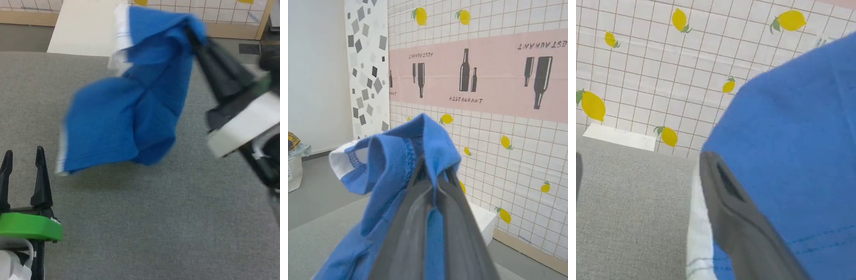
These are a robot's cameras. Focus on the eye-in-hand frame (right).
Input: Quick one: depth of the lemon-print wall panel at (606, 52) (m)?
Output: 0.816
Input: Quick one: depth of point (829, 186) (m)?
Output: 0.144
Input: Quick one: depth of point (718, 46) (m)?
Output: 0.855
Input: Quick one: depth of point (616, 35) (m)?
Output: 0.801
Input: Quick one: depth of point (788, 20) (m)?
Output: 0.850
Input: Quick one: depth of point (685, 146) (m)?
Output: 0.978
